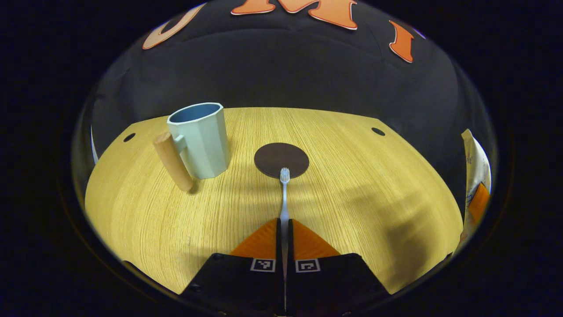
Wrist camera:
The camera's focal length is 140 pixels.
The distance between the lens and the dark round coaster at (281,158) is 9.7 in.
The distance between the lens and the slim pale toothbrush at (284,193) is 7.1 in.
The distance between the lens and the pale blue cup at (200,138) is 6.0 in.
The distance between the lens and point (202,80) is 12.7 in.
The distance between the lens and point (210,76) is 12.5 in.
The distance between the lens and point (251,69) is 12.8 in.
